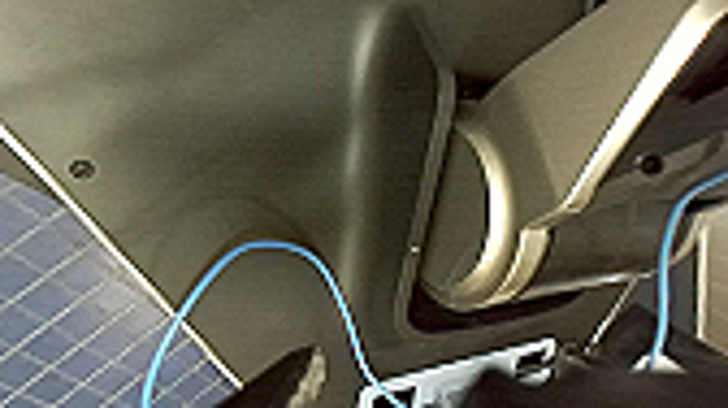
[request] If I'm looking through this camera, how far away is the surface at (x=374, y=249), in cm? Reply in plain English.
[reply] From where the picture was taken, the surface at (x=374, y=249) is about 25.1 centimetres away.
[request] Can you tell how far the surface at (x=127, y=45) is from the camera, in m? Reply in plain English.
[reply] The camera sees the surface at (x=127, y=45) at a depth of 0.177 metres.
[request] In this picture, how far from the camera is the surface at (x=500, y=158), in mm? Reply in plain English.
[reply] Along the camera's viewing axis, the surface at (x=500, y=158) is 199 millimetres out.
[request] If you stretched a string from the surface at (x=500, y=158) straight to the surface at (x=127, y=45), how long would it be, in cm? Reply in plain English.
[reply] The Euclidean distance from the surface at (x=500, y=158) to the surface at (x=127, y=45) measures 18.6 centimetres.
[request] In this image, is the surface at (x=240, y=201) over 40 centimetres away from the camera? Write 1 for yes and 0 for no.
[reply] 0
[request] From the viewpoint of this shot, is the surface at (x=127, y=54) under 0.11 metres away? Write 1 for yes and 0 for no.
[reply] 0
